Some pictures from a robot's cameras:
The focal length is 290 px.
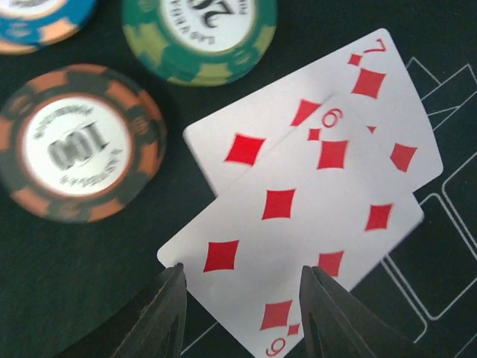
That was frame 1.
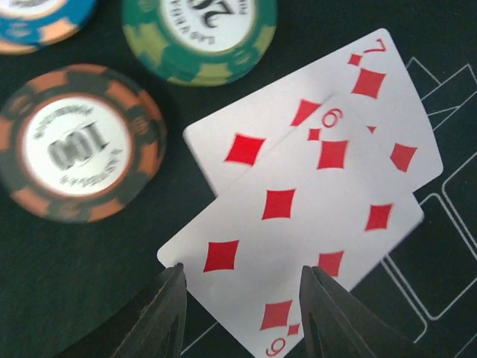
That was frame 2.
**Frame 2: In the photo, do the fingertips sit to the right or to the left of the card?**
Left

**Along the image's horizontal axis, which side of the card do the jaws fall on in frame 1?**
Left

